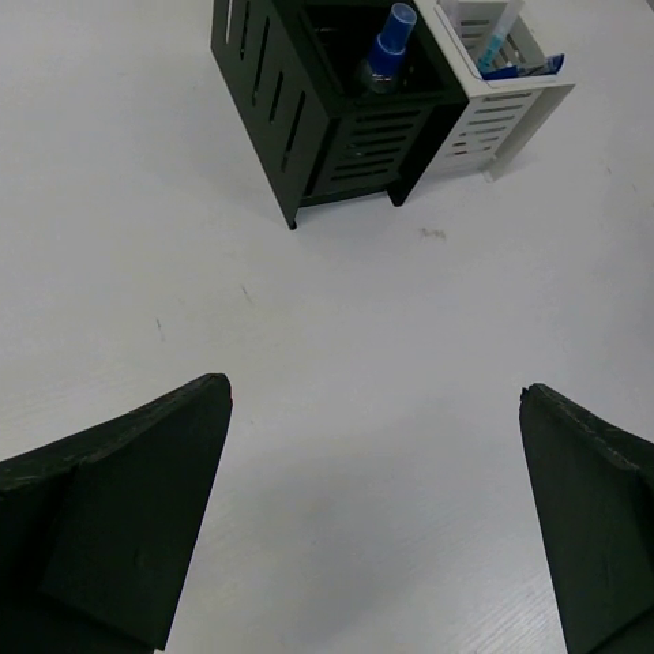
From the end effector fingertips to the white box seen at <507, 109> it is 34.2 centimetres.
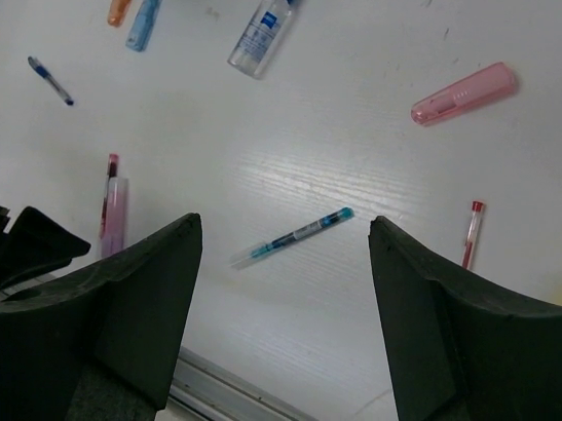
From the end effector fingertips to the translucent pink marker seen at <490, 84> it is 26.0 centimetres.
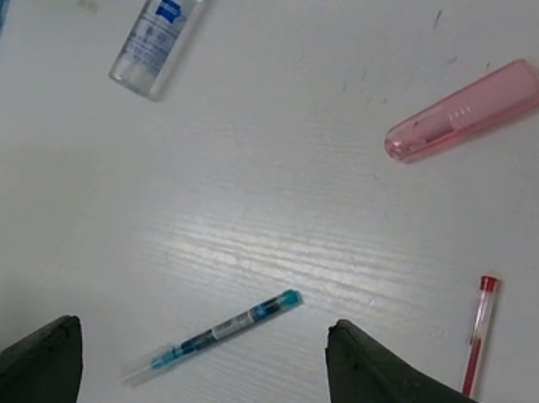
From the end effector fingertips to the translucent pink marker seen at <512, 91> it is 24.8 centimetres.
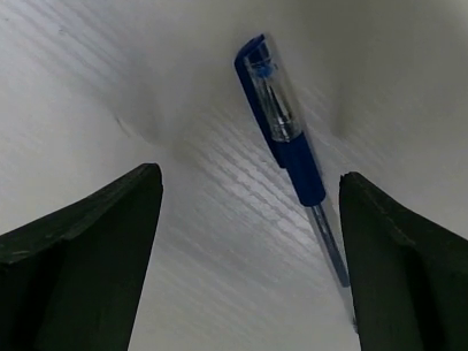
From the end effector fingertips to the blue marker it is 3.5 centimetres.
